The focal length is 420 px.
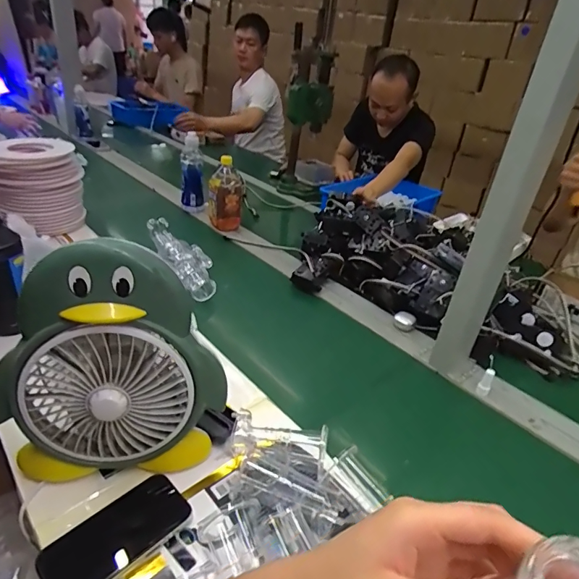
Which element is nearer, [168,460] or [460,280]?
[168,460]

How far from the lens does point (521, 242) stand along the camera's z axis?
4.195 feet

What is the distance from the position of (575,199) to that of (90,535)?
119.0 centimetres

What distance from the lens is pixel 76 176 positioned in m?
1.060

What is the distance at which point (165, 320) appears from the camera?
46.2cm

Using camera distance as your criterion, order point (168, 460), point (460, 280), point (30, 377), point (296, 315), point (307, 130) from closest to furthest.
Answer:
point (30, 377)
point (168, 460)
point (460, 280)
point (296, 315)
point (307, 130)

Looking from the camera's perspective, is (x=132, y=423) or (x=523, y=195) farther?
(x=523, y=195)

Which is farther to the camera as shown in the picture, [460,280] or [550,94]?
[460,280]

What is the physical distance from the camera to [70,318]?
421 millimetres

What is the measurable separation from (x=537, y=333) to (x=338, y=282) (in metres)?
0.432

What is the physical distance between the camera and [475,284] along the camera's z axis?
688 mm

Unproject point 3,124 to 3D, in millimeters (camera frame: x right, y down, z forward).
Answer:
(-1077, -624, 1564)

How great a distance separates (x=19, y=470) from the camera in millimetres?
494

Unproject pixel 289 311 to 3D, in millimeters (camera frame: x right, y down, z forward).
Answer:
(1, 53, 1011)

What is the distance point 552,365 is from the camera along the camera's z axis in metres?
0.818

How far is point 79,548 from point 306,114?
138.6 cm

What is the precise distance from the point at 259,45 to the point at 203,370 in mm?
2101

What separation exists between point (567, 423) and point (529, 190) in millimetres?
424

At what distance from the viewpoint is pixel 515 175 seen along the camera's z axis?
0.594 meters

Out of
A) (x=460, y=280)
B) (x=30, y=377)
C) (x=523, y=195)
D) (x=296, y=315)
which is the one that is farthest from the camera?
(x=296, y=315)

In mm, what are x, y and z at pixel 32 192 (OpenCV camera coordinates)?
(-627, -236, 1014)

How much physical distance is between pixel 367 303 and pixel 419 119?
1018 millimetres

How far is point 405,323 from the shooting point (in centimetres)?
87.6
